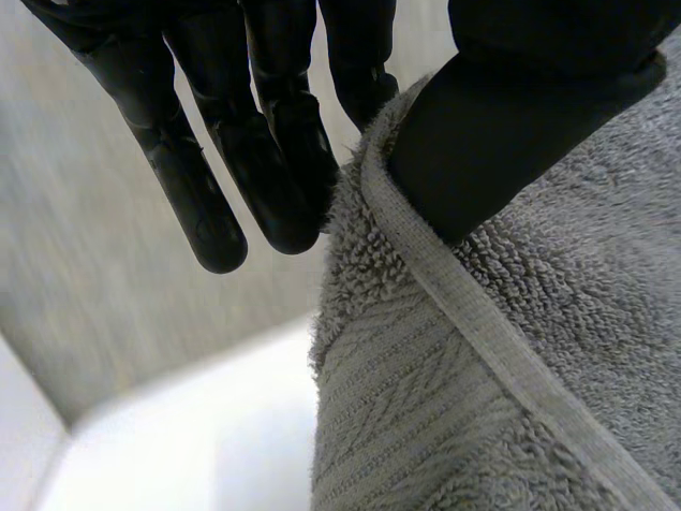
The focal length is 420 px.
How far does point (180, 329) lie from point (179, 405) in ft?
0.349

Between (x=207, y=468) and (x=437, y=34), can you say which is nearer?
(x=207, y=468)

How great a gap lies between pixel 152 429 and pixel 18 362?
195 millimetres

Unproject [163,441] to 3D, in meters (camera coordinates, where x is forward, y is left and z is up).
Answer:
(0.484, 0.205, -0.216)

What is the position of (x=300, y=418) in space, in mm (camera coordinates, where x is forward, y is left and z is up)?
(451, 43, -175)

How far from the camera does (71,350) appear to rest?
0.562 m

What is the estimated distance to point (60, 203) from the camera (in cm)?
51.2

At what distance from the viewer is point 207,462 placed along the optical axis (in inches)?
17.02

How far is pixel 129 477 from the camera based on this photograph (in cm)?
44.6

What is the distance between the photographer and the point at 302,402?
47.5cm

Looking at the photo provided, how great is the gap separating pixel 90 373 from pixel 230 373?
0.633ft

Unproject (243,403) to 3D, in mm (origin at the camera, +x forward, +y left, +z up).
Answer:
(507, 117, -179)

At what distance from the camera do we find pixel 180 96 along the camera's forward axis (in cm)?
52.4

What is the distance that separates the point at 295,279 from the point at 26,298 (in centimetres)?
34.6

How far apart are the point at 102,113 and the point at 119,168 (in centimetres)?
6.5

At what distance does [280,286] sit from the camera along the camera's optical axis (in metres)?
0.623

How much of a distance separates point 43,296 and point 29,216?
0.104m

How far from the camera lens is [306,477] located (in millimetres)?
377

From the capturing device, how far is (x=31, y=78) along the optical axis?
0.472 m
